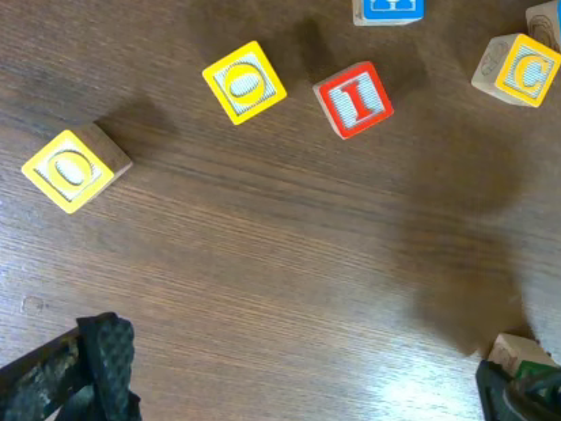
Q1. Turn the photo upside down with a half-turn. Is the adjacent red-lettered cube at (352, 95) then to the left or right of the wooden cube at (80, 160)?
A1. Left

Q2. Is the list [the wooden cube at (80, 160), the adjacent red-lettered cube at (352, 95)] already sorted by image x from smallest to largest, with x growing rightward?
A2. Yes

